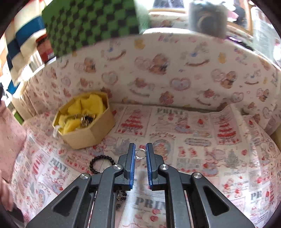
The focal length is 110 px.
the point at [76, 147] observed depth: 15 cm
true distance the counter near [202, 140] to the point at [206, 177]: 6 cm
point-to-point distance the point at [76, 147]–the point at [140, 190]: 12 cm
the point at [206, 177] distance to camera: 11 cm
camera-to-counter near [202, 140] distance: 15 cm
the point at [145, 172] depth estimate: 13 cm
shallower of the point at [174, 183] and the point at [147, 57]: the point at [174, 183]
the point at [140, 190] z-depth: 12 cm
